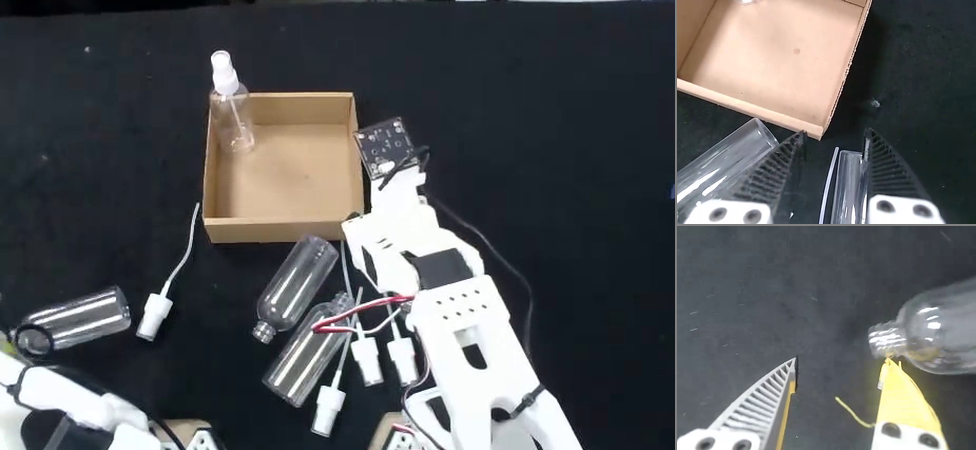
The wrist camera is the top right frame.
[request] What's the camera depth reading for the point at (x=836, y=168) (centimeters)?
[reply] 19.1 cm.
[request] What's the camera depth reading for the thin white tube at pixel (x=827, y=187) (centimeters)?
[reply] 18.8 cm.
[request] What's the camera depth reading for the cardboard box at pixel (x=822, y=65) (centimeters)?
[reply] 21.0 cm.
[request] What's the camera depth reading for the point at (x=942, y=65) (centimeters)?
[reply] 21.4 cm.
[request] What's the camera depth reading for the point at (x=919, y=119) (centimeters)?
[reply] 20.2 cm.
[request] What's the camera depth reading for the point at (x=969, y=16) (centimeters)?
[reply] 22.6 cm.
